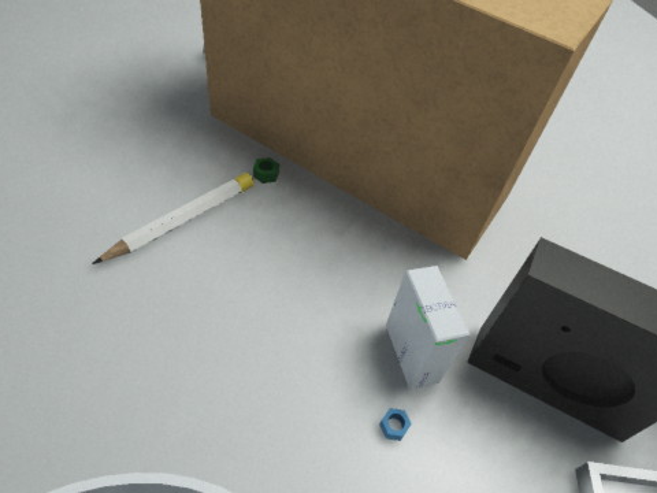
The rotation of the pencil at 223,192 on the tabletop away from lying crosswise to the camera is 45 deg.
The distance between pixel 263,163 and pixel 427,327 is 7.0 in.
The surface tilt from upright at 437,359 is 0 deg.
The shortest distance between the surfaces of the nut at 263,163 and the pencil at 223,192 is 0.3 in.
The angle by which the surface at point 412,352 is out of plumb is 0 deg.
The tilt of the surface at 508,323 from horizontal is 90 deg.
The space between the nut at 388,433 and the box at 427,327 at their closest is 0.6 in.
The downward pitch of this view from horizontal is 50 deg.
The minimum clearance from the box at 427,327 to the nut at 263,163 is 5.1 in.
